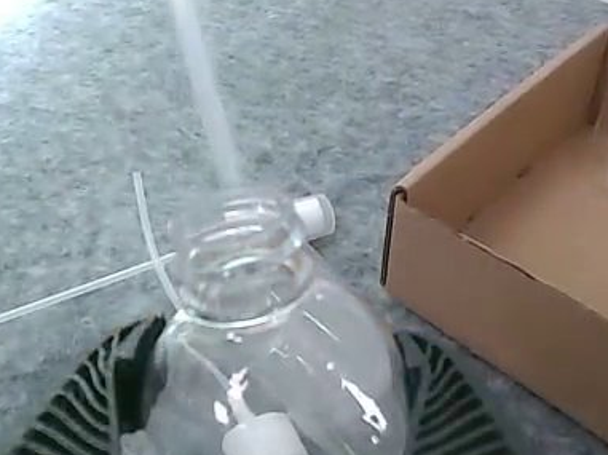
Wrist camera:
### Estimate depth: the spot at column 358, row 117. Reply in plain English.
Judging by eye, the spot at column 358, row 117 is 34.3 centimetres from the camera.

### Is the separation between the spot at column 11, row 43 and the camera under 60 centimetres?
Yes.

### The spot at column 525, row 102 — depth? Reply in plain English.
The spot at column 525, row 102 lies at roughly 27.7 centimetres from the camera.

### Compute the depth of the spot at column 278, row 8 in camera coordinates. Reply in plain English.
Looking through the camera, the spot at column 278, row 8 is about 41.2 centimetres away.

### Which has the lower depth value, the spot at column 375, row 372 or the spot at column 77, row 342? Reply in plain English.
Between the spot at column 375, row 372 and the spot at column 77, row 342, the lens is nearest to the spot at column 375, row 372.

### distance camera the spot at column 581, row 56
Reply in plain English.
The camera sees the spot at column 581, row 56 at a depth of 29.2 centimetres.

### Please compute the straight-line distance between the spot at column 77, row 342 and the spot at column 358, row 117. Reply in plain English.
The spot at column 77, row 342 and the spot at column 358, row 117 are 16.5 centimetres apart.

